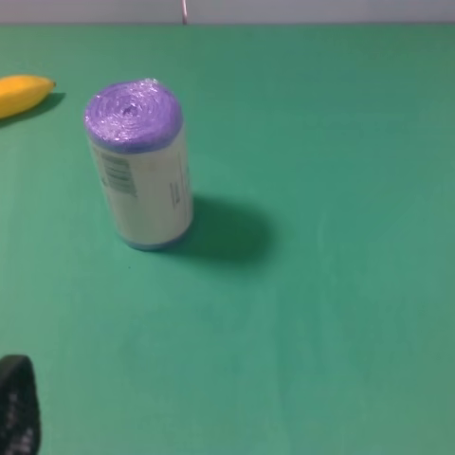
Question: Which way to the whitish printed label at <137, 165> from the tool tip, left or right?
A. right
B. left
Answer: B.

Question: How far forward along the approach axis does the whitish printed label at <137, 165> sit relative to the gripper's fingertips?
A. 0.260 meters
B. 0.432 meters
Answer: A.

